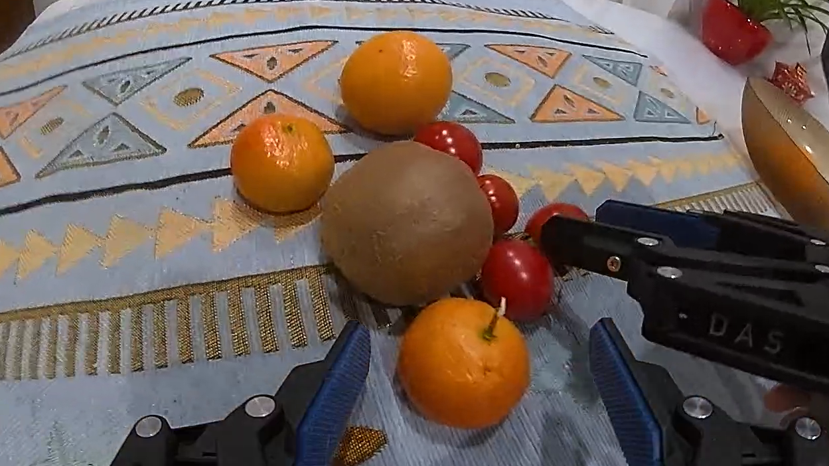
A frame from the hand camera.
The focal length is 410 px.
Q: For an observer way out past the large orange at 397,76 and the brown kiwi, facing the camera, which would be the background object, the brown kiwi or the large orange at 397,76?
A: the brown kiwi
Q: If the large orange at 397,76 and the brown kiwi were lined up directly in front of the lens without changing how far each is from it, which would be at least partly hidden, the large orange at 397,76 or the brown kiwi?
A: the large orange
